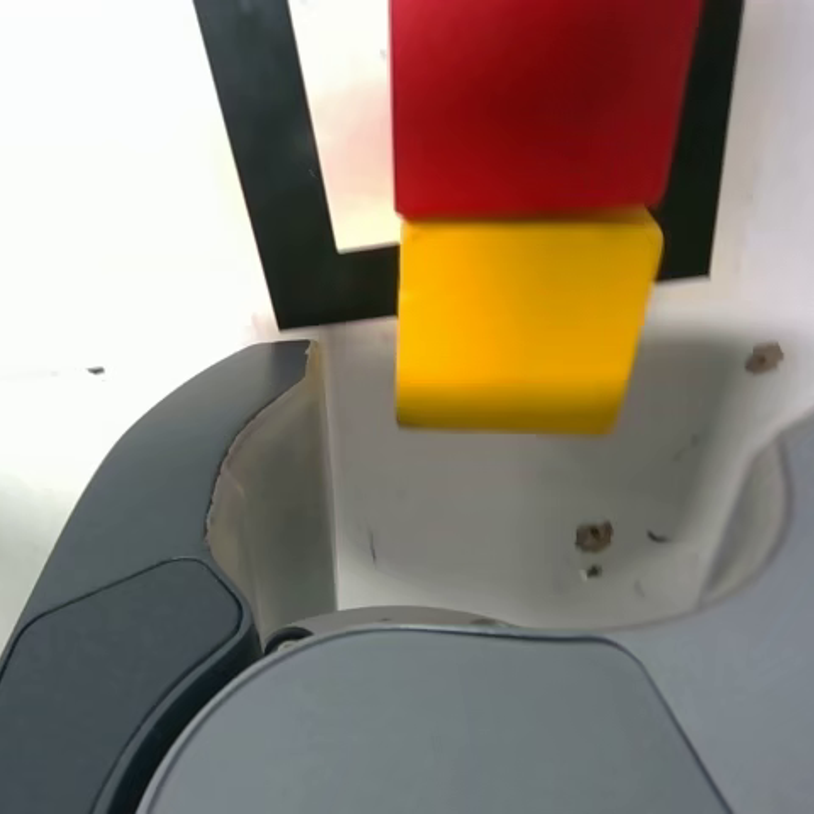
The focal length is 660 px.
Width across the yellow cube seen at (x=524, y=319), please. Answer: About 40 millimetres.
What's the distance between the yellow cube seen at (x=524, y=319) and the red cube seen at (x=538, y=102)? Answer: About 34 millimetres.
